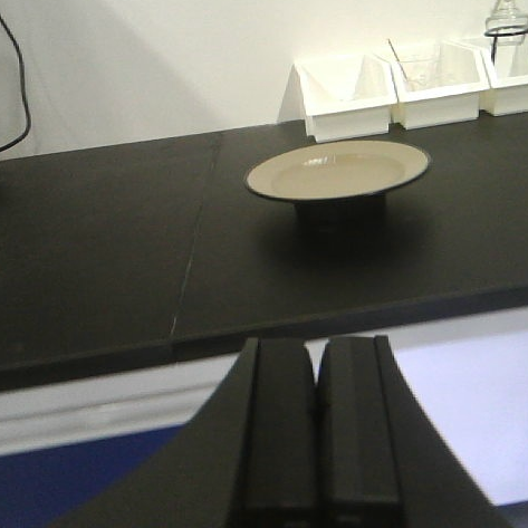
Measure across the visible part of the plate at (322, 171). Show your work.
True span ≈ 21.8 cm
Endpoints: (245, 180), (428, 160)
Span in pixels = sqrt((428 - 245)^2 + (180 - 160)^2) = 184 px
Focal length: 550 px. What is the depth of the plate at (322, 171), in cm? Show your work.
Depth = focal length * true span / span in pixels = 550 * 21.8 / 184 = 65.2 cm
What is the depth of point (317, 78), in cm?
111.8
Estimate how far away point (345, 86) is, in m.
1.128
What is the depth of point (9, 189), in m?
0.930
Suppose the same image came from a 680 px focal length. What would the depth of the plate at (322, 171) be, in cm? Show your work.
Depth = focal length * true span / span in pixels = 680 * 21.8 / 184 = 80.6 cm
